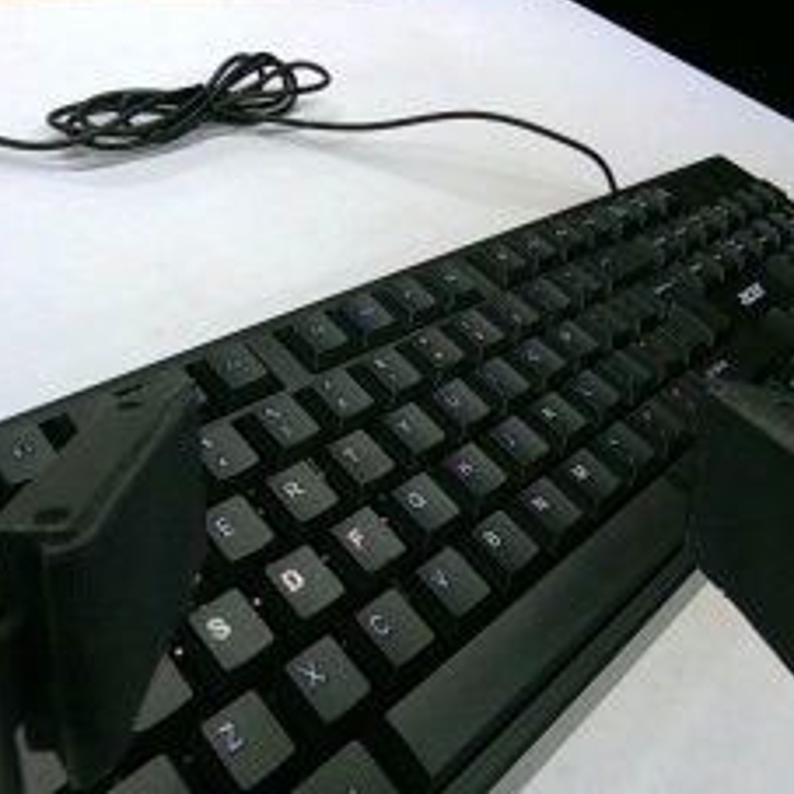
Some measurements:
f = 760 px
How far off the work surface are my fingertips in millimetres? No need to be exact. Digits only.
84

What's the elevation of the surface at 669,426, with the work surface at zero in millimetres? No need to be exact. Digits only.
16

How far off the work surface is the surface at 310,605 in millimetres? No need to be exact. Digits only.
15

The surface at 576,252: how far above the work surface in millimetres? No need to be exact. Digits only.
16

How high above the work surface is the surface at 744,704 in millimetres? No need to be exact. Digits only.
0

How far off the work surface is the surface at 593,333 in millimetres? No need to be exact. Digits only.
17

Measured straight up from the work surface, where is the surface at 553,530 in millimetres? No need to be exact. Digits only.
16

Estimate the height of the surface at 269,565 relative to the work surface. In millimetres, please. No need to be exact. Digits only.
15

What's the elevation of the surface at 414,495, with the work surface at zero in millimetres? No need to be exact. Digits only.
16

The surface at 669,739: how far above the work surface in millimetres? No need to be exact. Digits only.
0

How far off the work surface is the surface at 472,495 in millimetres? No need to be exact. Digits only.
15

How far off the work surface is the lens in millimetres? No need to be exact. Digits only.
161

